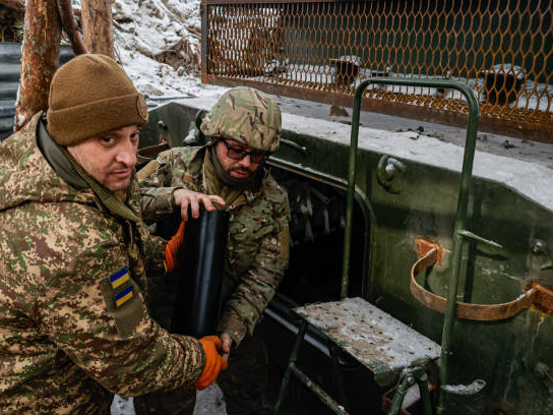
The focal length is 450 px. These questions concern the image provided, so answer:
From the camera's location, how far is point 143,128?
17.1ft

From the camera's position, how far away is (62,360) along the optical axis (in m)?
1.79

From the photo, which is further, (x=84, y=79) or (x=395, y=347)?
(x=395, y=347)

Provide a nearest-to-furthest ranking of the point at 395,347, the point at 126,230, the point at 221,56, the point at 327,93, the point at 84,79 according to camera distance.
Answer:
1. the point at 84,79
2. the point at 126,230
3. the point at 395,347
4. the point at 327,93
5. the point at 221,56

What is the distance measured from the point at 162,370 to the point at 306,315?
2.75 feet

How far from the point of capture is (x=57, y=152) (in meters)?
1.58

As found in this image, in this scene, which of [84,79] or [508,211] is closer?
[84,79]

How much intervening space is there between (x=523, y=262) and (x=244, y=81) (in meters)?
2.85

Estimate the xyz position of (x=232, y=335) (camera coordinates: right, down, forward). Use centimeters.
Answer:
(-24, 69, 243)

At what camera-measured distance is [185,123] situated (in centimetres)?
431

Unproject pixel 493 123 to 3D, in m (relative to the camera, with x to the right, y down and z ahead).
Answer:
(1.19, -0.46, 2.47)

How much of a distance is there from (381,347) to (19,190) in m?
1.66

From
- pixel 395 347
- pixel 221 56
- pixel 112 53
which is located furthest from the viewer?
pixel 112 53

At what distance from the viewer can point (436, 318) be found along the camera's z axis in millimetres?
2328

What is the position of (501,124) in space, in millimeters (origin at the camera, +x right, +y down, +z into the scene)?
(1218, -449, 2446)

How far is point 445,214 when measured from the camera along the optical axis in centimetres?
219

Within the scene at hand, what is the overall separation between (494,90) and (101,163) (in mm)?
2138

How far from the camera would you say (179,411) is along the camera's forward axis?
283 cm

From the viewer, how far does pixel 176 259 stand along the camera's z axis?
257 centimetres

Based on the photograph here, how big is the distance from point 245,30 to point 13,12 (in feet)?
18.8

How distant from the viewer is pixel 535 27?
3.06 metres

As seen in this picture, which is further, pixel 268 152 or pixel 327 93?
pixel 327 93

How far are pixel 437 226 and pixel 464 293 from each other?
1.11 feet
